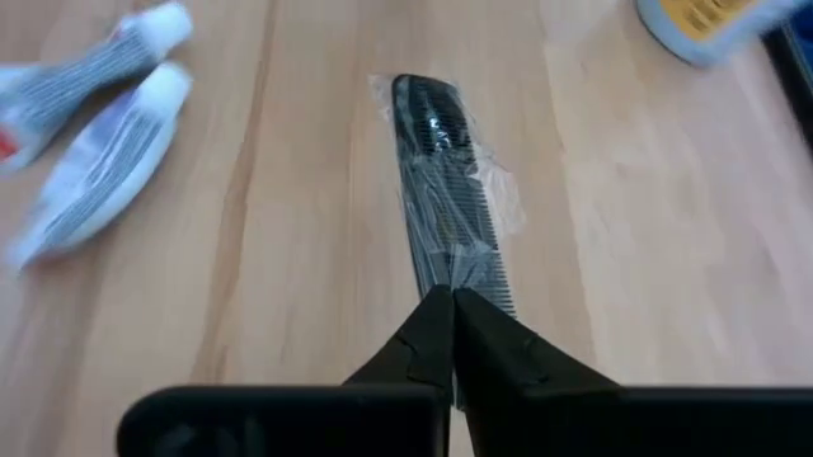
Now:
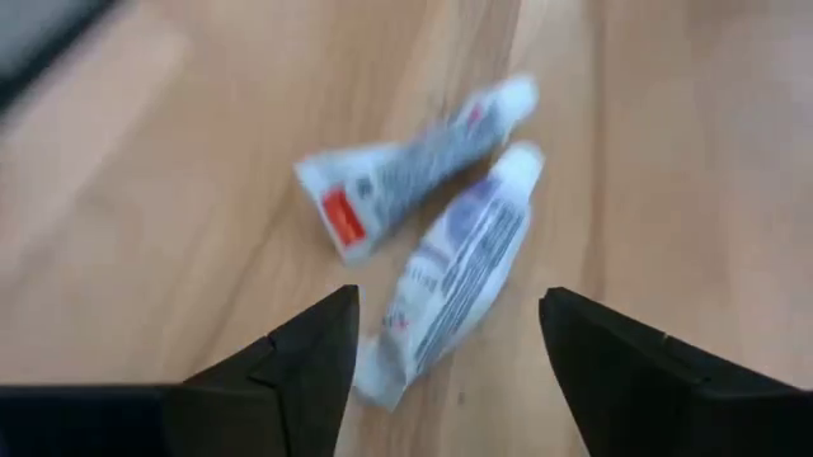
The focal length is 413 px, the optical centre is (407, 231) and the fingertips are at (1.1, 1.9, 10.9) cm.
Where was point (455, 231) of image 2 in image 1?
[95, 136]
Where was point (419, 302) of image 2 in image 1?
[57, 196]
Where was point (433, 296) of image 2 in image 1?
[74, 190]
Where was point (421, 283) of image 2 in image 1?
[61, 181]
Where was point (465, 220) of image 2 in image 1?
[108, 126]
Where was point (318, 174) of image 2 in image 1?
out of view
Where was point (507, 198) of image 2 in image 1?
[145, 109]
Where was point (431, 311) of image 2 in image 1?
[68, 202]
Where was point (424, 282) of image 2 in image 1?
[64, 179]
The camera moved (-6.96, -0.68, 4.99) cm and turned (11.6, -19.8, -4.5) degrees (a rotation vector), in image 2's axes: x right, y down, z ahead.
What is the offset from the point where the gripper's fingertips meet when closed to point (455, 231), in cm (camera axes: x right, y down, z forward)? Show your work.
Match in image 1: (95, 136)
Lens distortion: small
Corrected for the turn = (95, 136) rotated by (-11.6, 19.8, 4.5) degrees = (287, 215)
Parallax in x = 287 - 455 = -168 px
Pixels from centre = 287 - 407 = -120 px
Depth = (focal length · move right - pixels from centre · move ahead) / parallax = (413 · (-6.96) - (-120) · 4.99) / (-168) = (-2874.48 - (-598.8)) / (-168) = -2275.68 / (-168) = 13.5 cm
Right of the camera = (x - centre x) · depth / focal length = (455 - 407) · 13.5 / 413 = 1.6 cm
Down from the camera = (y - centre y) · depth / focal length = (231 - 231) · 13.5 / 413 = 0.0 cm
From the fingertips = (right, down, depth) - fingertips = (1.6, 0.0, 13.5) - (1.1, 1.9, 10.9) = (0.5, -1.9, 2.6) cm
Between the fingers? no
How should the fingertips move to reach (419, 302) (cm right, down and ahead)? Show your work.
Match in image 1: (57, 196)
Lens distortion: small
Corrected for the turn = (57, 196) rotated by (-11.6, 19.8, 4.5) degrees = (253, 262)
Parallax in x = 253 - 419 = -166 px
Pixels from centre = 253 - 407 = -154 px
Depth = (focal length · move right - pixels from centre · move ahead) / parallax = (413 · (-6.96) - (-154) · 4.99) / (-166) = (-2874.48 - (-768.46)) / (-166) = -2106.02 / (-166) = 12.7 cm
Right of the camera = (x - centre x) · depth / focal length = (419 - 407) · 12.7 / 413 = 0.4 cm
Down from the camera = (y - centre y) · depth / focal length = (302 - 231) · 12.7 / 413 = 2.2 cm
From the fingertips = (right, down, depth) - fingertips = (0.4, 2.2, 12.7) - (1.1, 1.9, 10.9) = (-0.7, 0.3, 1.8) cm
Between the fingers? no
